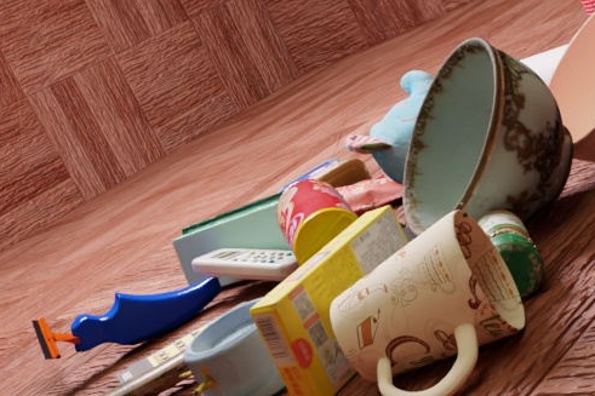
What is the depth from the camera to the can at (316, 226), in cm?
100.9
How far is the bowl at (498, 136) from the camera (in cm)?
86.7
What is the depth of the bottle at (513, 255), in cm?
75.5
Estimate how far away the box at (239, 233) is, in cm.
116.6
